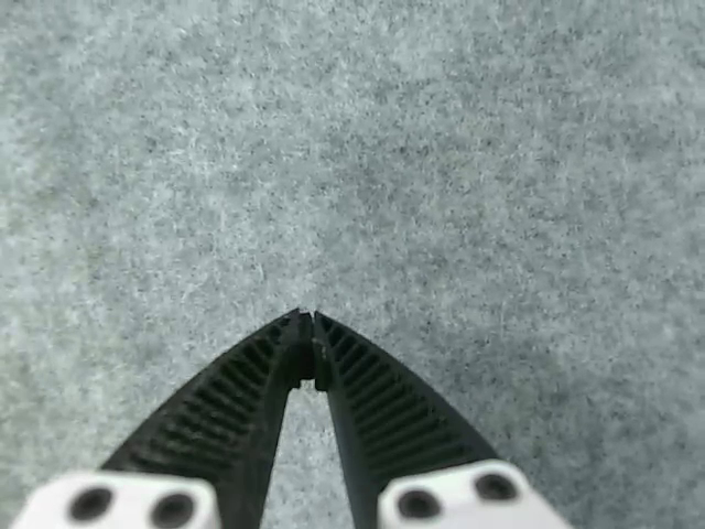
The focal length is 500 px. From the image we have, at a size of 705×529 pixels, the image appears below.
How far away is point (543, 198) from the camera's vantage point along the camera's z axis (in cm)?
14.5

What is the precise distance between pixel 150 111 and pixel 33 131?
0.114 ft

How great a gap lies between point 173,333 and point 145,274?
1.9cm

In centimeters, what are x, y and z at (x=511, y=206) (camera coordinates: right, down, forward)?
(4.8, -1.5, 14.5)

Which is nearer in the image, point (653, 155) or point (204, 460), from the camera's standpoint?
point (204, 460)

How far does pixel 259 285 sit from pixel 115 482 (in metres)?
0.078

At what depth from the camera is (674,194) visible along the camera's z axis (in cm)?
14.4

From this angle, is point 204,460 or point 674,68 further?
point 674,68

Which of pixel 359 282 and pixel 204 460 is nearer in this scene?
pixel 204 460

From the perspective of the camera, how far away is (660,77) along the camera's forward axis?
0.143m

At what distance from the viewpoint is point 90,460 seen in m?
0.150

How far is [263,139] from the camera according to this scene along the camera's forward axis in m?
0.145

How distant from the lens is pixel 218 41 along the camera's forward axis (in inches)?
5.66

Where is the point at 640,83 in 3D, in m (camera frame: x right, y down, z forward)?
(0.084, -0.050, 0.143)

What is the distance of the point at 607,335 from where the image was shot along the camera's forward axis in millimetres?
145

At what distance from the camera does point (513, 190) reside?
145 millimetres

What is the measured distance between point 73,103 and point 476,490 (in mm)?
144

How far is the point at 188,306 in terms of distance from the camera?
14.7cm

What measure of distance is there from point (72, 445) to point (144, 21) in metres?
0.126

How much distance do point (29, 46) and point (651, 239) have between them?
18.8 centimetres

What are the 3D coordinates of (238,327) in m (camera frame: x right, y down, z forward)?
(-0.031, 0.021, 0.147)
